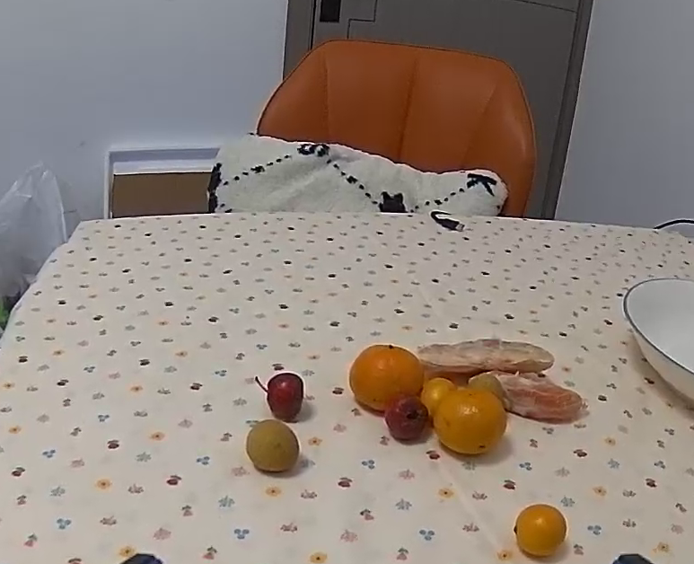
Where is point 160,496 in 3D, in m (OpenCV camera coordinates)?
(-0.097, 0.106, 0.321)

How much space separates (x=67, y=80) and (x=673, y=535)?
1.883 metres

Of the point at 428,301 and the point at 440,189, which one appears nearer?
the point at 428,301

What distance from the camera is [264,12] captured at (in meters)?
1.779

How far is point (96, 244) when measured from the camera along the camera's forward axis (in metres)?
0.623

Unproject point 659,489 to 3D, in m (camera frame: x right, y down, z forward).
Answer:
(0.183, 0.116, 0.347)

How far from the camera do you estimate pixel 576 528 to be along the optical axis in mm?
314

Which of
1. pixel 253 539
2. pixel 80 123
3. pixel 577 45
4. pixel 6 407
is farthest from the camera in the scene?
pixel 577 45

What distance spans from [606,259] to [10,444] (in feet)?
1.930

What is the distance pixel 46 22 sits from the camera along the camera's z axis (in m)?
1.663

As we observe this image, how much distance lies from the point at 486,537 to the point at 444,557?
0.026 m

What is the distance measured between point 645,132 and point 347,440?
1.581 m

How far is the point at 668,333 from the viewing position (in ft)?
1.669

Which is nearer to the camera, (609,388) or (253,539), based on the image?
(253,539)

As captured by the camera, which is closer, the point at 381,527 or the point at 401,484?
the point at 381,527

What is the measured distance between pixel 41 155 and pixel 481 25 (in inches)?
52.64

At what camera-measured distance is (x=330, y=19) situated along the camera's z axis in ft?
5.912

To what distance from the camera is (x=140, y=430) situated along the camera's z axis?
0.368 metres

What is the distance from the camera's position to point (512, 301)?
0.561 m

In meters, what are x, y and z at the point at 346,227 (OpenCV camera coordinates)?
(-0.001, -0.057, 0.698)

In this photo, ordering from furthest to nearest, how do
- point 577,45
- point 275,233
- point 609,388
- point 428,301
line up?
point 577,45, point 275,233, point 428,301, point 609,388

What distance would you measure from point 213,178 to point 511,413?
814 millimetres

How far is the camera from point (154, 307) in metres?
0.508
